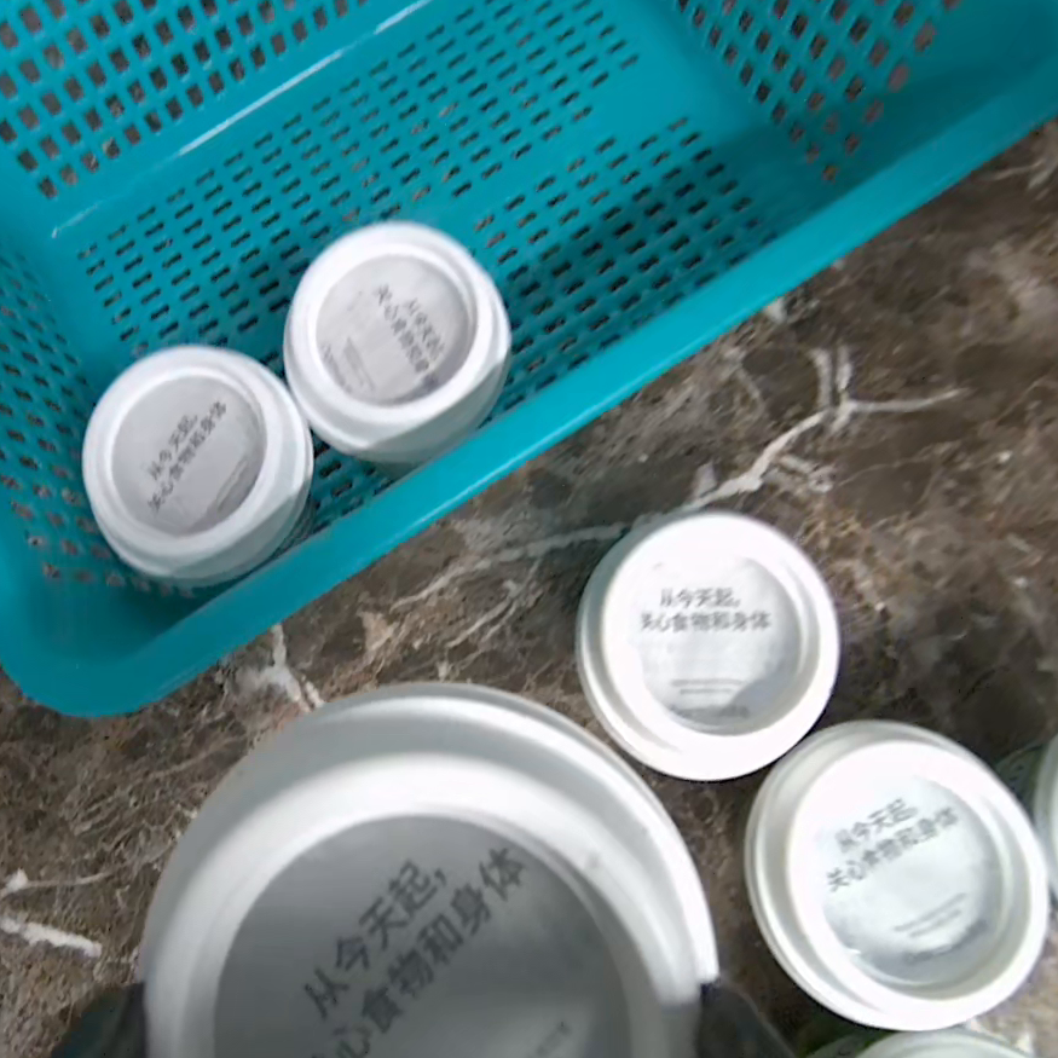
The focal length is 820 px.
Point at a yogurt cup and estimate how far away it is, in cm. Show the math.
Position in the image: (428, 936)
Edges: (146, 999), (697, 999)
Span in pixels = 697 - 146 = 551 px
Actual span ≈ 6.1 cm
Depth = focal length · actual span / span in pixels = 820 · 6.1 / 551 = 9.1 cm
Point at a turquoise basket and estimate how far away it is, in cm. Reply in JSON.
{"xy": [662, 69], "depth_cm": 35.4}
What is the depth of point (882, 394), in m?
0.314
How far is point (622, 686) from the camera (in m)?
0.223
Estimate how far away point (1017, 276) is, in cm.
31.9
